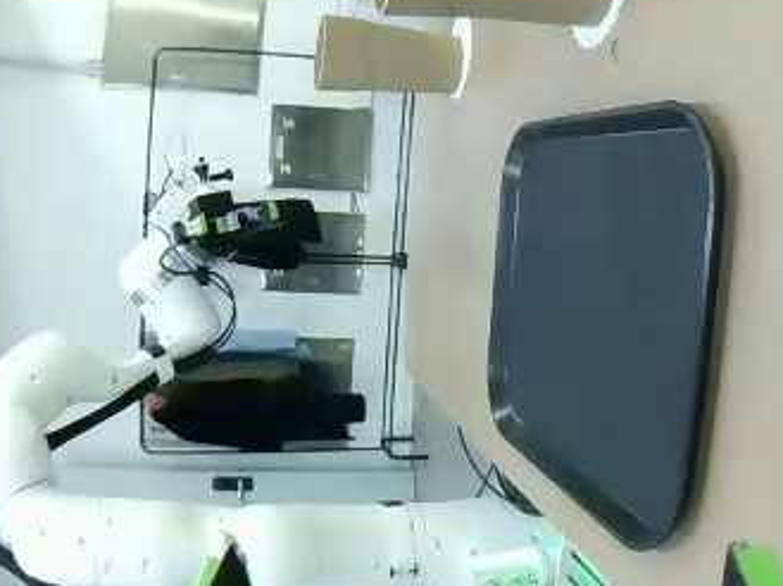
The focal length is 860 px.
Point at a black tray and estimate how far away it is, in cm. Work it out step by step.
Location: (612, 201)
Opposite edges: (590, 512), (620, 110)
Apparent size = sqrt((620 - 590)^2 + (512 - 110)^2) = 403 px
True size: about 26.1 cm
Distance from the camera = focal length * true size / apparent size = 860 * 26.1 / 403 = 55.7 cm
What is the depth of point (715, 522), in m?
0.445
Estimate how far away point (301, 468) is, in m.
4.281
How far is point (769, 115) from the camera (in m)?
0.402
